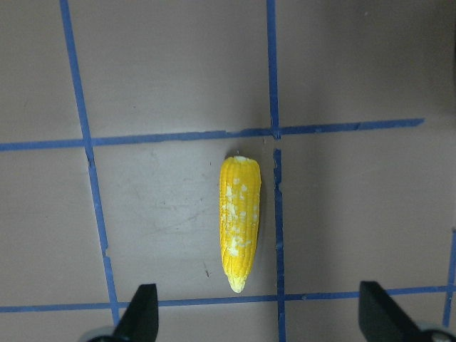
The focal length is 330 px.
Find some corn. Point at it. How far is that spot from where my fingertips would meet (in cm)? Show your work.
Where the fingertips would meet: at (255, 290), depth ≈ 16.0 cm
Corn: at (239, 172), depth ≈ 37.6 cm
Forward = object depth - fingertip depth = 37.6 - 16.0 = 21.6 cm
Right of the fingertips ≈ -0.2 cm
Down from the fingertips ≈ -5.6 cm
Distance = √(forward² + right² + down²) = √(21.6² + (-0.2)² + (-5.6)²) = 22.3 cm
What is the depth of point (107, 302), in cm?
47.0
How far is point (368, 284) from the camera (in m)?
0.14
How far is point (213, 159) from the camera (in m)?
0.42
